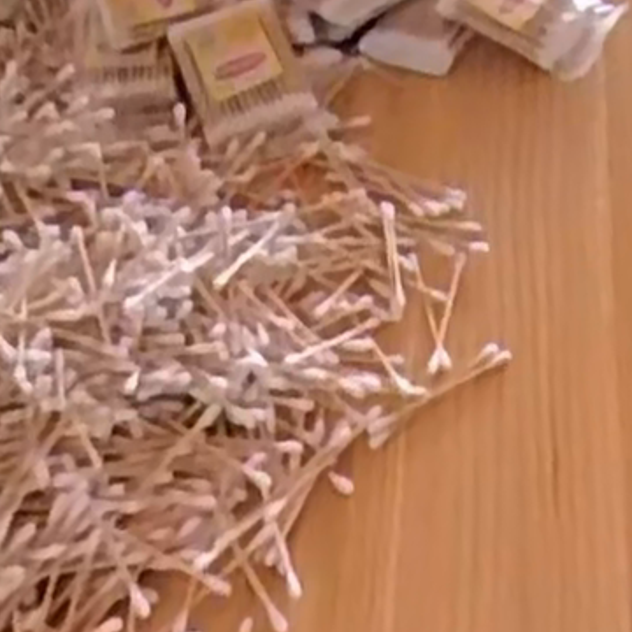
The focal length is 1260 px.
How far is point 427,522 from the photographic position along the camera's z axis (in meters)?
0.538

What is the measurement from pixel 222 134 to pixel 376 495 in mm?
236

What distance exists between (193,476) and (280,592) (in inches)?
2.71

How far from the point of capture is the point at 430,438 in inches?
22.07

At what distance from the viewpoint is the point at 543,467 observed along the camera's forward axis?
1.798 feet

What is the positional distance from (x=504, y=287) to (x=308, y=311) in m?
0.095

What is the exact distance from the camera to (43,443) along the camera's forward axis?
532mm

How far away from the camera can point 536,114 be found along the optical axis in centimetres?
67.4

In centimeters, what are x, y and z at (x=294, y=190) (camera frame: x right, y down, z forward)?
(-1.1, -6.6, 66.6)

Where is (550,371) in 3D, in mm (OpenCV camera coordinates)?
(108, 26, 573)

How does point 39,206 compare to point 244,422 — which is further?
point 39,206

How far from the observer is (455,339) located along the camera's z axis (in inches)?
22.99

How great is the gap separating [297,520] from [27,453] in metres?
0.113

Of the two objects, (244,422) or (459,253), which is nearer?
(244,422)

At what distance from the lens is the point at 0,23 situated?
2.541ft

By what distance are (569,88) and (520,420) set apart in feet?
0.713

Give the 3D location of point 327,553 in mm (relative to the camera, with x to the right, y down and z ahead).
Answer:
(5, 99, 533)

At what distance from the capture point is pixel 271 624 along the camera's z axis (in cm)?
51.7

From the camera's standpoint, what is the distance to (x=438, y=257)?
2.033ft

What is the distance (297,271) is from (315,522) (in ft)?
0.434
